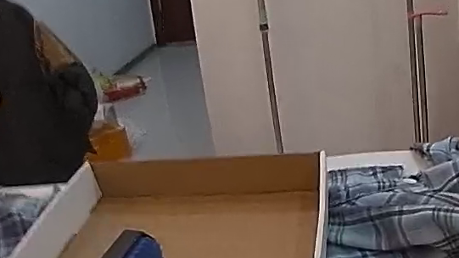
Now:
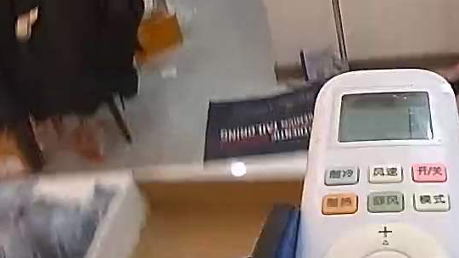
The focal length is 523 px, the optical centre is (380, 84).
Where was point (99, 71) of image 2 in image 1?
[54, 164]
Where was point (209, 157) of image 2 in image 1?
hidden
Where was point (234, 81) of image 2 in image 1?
hidden
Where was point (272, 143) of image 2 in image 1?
hidden
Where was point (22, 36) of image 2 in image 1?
out of view
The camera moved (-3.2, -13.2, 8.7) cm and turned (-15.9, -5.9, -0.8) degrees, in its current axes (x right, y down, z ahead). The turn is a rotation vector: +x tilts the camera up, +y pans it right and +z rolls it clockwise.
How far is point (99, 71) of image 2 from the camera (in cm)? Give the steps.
Match in image 1: (54, 164)
Lens distortion: too large to triangulate
Estimated depth ≈ 137.6 cm
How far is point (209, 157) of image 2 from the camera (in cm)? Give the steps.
Match in image 1: hidden, so can't triangulate
Estimated depth ≈ 158.7 cm
